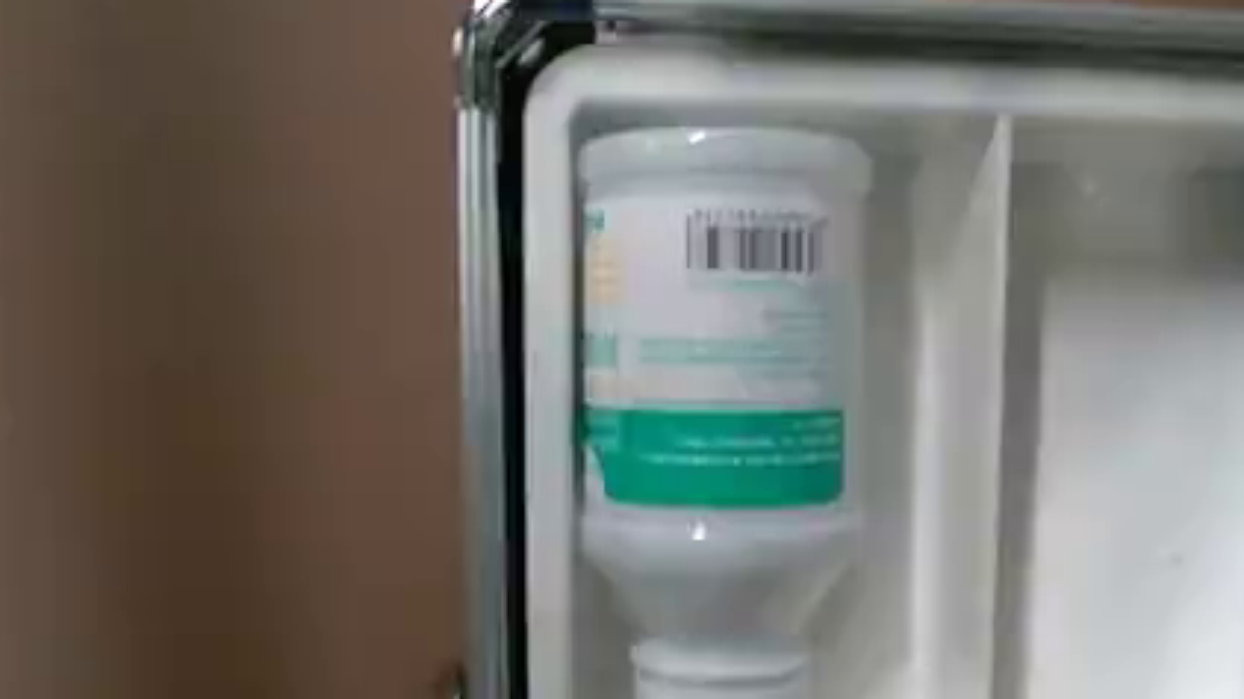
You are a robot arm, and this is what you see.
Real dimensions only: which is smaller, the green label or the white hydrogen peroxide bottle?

The green label

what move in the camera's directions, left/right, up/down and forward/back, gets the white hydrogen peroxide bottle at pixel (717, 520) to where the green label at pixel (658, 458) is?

0.009 m left; 0.009 m up; 0.000 m back

